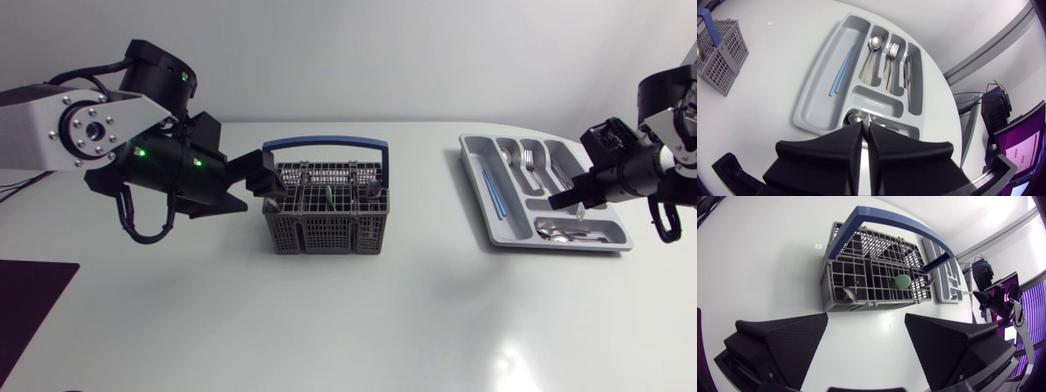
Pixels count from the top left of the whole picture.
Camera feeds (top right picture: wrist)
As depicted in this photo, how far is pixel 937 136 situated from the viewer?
0.359 meters

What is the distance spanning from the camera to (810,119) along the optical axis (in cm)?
23.1

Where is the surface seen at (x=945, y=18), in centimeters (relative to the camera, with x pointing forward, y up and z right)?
(44.4, 39.1, 38.2)

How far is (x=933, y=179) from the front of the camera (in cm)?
3.9

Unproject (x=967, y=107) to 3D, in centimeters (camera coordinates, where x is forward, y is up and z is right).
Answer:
(87.3, -9.6, 85.5)

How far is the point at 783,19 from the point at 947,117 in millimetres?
700

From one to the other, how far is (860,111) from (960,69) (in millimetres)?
504

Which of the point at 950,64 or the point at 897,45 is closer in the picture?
the point at 897,45

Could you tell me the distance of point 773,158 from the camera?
16.7cm

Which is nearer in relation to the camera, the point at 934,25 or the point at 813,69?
the point at 813,69

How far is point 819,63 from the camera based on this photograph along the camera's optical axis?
23.3 centimetres

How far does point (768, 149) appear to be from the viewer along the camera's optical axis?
16.9 centimetres

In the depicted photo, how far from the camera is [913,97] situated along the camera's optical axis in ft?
1.161

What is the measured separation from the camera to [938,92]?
44.4 centimetres

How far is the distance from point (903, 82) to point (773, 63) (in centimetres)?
37.1

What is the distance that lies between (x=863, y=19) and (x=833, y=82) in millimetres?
230

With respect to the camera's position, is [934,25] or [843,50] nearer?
[843,50]
